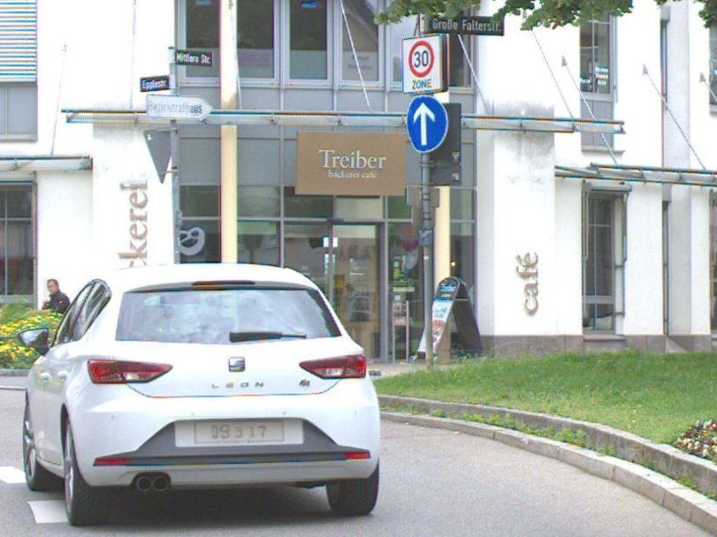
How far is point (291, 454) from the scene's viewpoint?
15996 mm

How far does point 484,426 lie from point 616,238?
90.8ft

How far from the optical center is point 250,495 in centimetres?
1616

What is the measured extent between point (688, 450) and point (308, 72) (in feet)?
100.0

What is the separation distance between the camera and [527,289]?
163 ft

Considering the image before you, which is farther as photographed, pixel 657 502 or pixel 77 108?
pixel 77 108

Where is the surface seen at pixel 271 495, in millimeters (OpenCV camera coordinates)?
(-464, 1206, 16197)

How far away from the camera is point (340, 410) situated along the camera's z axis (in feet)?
53.0

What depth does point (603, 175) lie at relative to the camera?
5096 cm

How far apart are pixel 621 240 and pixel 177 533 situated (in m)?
35.8

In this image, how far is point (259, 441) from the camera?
16.0 metres

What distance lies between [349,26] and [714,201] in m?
7.24

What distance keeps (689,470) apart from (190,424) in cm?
376

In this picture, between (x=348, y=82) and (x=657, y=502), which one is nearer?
(x=657, y=502)

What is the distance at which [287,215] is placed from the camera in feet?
160

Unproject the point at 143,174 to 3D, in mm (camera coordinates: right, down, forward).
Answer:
(-3403, -1479, 48060)

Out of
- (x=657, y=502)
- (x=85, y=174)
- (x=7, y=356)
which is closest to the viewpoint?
(x=657, y=502)

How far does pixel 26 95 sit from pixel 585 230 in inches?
378

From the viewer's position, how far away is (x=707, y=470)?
58.2ft

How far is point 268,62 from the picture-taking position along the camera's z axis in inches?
1923

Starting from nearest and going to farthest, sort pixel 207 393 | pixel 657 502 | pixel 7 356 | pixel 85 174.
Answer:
pixel 207 393, pixel 657 502, pixel 7 356, pixel 85 174

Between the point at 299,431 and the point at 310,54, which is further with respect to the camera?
the point at 310,54

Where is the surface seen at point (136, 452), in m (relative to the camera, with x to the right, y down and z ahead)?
(-1.17, 0.97, 16.08)
